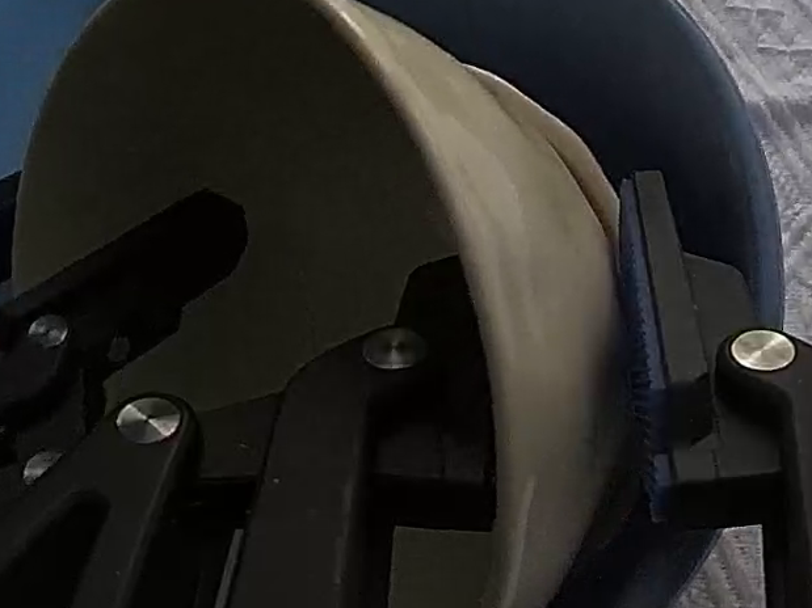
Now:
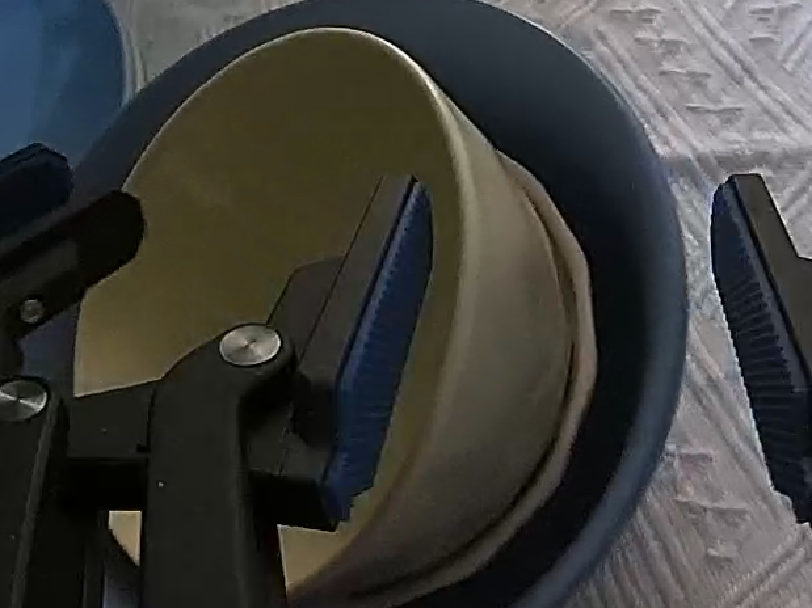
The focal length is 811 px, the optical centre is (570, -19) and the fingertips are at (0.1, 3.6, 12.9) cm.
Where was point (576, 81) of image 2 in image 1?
[647, 15]
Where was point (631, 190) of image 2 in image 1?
[716, 137]
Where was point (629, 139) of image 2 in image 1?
[707, 81]
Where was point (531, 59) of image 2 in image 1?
out of view
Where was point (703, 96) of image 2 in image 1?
[775, 36]
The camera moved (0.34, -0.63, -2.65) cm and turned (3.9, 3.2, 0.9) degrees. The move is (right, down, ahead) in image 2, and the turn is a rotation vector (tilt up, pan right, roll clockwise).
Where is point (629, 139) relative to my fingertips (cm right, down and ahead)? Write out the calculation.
Same point in image 1: (707, 81)
Lens distortion: small
Corrected for the turn = (707, 81) rotated by (-3.9, -3.2, -0.9) degrees = (664, 135)
Shift in x = 664 - 629 = 35 px
Pixels from centre = 664 - 570 = 94 px
Depth = (focal length * move right - pixels from centre * move ahead) / shift = (811 * 0.34 - 94 * (-2.65)) / 35 = (275.74 - (-249.1)) / 35 = 524.84 / 35 = 15.0 cm
Right of the camera = (x - centre x) * depth / focal length = (629 - 570) * 15.0 / 811 = 1.1 cm
Down from the camera = (y - centre y) * depth / focal length = (139 - (-19)) * 15.0 / 811 = 2.9 cm
From the fingertips = (right, down, depth) - fingertips = (1.1, 2.9, 15.0) - (0.1, 3.6, 12.9) = (1.0, -0.7, 2.1) cm
Between the fingers? no
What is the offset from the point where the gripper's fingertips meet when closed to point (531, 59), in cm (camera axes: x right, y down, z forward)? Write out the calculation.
Same point in image 1: out of view, so can't triangulate
Depth by eye: about 17.3 cm
Right of the camera = (x - centre x) * depth / focal length = (531 - 570) * 17.3 / 811 = -0.8 cm
Down from the camera = (y - centre y) * depth / focal length = (59 - (-19)) * 17.3 / 811 = 1.7 cm
From the fingertips = (right, down, depth) - fingertips = (-0.8, 1.7, 17.3) - (0.1, 3.6, 12.9) = (-0.9, -1.9, 4.4) cm
Between the fingers? no
